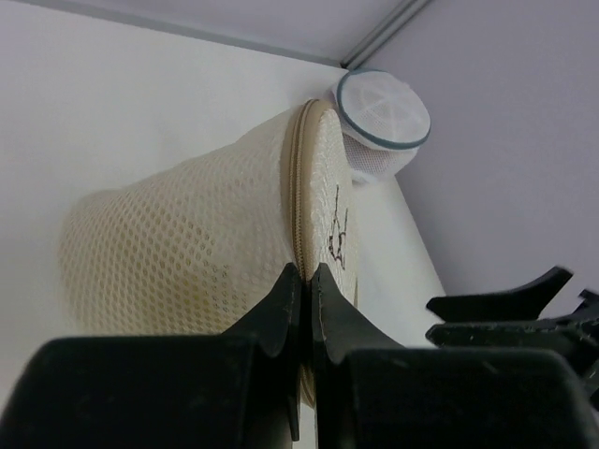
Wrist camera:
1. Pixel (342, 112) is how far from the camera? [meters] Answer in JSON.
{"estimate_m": 0.547}
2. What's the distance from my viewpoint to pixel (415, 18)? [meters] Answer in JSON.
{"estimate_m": 0.692}
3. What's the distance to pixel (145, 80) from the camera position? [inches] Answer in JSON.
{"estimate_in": 17.7}
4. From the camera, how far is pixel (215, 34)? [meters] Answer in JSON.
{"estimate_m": 0.564}
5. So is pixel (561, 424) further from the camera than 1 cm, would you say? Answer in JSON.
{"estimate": true}
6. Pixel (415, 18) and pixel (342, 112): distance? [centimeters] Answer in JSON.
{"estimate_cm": 31.1}
